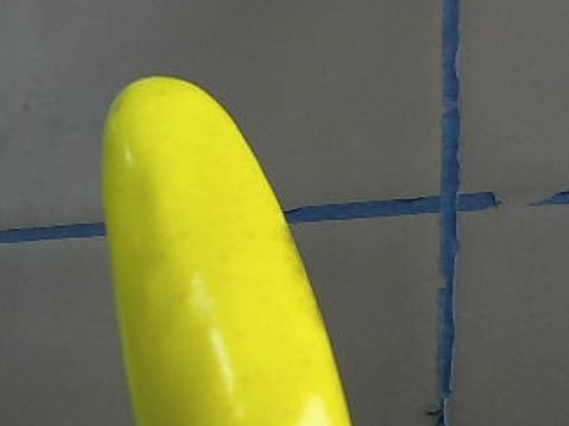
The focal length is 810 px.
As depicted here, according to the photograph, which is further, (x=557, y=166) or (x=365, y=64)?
(x=365, y=64)

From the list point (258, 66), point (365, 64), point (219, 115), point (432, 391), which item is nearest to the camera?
point (219, 115)

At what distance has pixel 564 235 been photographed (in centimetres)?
41.6

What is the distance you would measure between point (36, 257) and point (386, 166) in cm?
24.4

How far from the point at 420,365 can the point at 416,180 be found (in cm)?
10.5

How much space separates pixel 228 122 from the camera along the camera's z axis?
0.564 ft

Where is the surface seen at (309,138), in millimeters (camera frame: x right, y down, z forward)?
(15, -46, 500)

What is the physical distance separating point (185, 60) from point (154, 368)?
45.4 centimetres

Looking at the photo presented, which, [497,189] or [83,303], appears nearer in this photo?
[497,189]

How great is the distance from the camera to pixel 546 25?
0.471 metres

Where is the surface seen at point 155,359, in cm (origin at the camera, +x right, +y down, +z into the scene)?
(-2.2, 2.5, 13.8)

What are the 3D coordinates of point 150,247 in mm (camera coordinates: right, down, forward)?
(-24, 6, 147)

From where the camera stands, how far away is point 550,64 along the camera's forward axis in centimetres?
46.0

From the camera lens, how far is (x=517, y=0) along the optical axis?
486mm

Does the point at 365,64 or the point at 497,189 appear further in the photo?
the point at 365,64

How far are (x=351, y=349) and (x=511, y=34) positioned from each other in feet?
0.663

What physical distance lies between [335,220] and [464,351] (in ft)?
0.343

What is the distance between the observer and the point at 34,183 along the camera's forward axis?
0.574 meters

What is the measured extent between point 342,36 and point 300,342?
40.7 cm

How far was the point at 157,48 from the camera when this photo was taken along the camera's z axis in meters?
0.585

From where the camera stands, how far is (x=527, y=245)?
0.420 m

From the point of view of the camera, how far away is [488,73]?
0.472 metres

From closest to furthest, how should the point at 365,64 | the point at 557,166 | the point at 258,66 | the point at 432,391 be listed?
the point at 432,391
the point at 557,166
the point at 365,64
the point at 258,66
